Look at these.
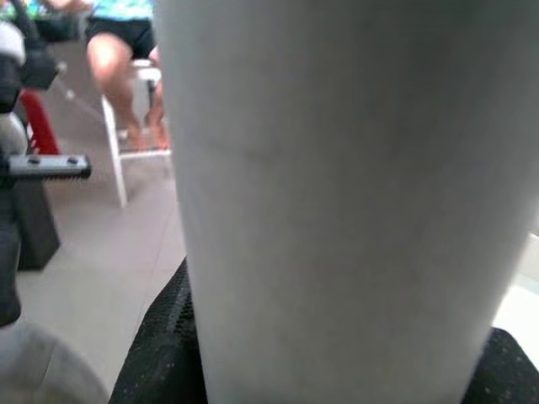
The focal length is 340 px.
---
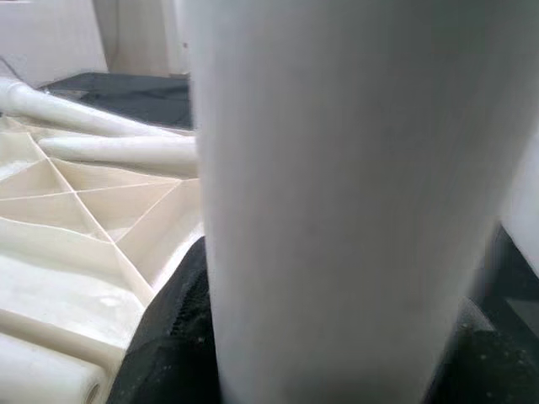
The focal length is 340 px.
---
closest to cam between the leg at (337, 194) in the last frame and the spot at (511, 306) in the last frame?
The leg at (337, 194) in the last frame.
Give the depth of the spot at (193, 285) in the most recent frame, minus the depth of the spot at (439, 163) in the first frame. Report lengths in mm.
22 mm.
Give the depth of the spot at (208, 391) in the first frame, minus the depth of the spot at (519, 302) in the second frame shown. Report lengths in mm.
-167 mm.
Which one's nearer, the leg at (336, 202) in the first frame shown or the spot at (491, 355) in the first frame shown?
The leg at (336, 202) in the first frame shown.
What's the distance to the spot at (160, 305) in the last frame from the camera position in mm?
Approx. 62 mm.
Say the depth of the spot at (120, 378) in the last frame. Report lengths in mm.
Approx. 54 mm.
